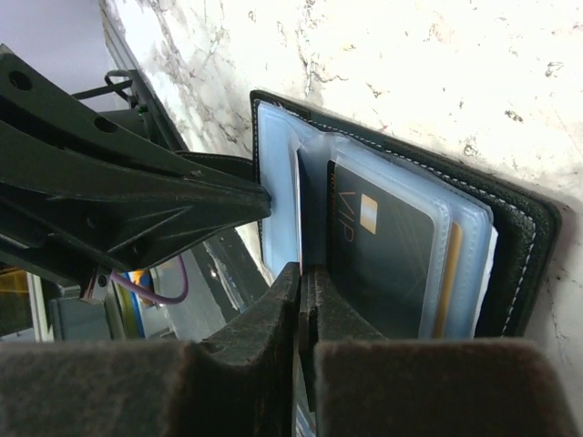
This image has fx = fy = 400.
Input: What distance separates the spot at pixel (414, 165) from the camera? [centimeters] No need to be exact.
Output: 11
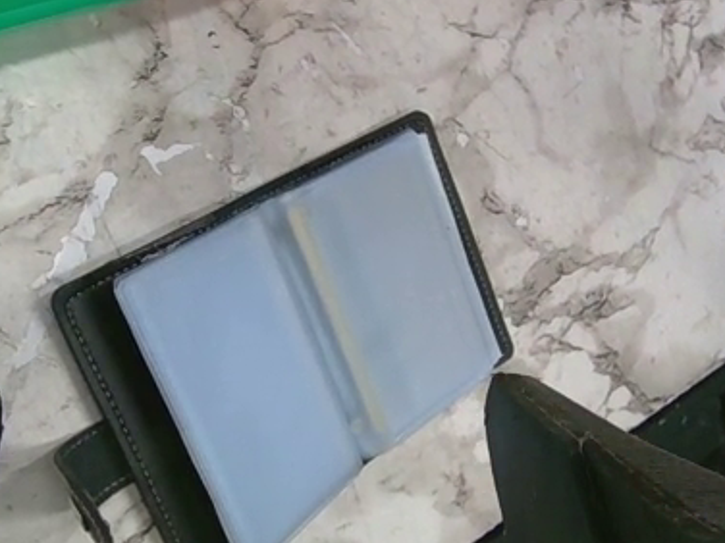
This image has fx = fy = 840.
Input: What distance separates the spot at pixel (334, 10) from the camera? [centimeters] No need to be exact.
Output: 30
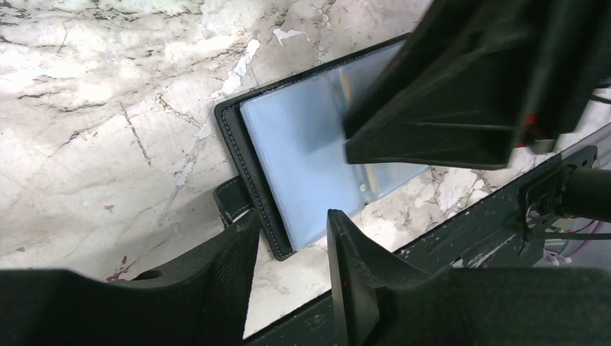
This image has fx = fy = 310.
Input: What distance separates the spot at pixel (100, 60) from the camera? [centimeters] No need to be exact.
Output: 14
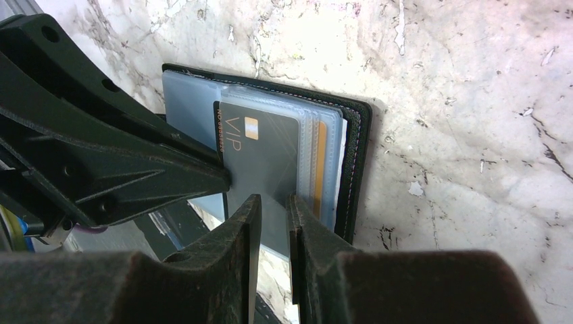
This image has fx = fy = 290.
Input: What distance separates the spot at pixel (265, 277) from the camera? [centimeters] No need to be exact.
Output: 21
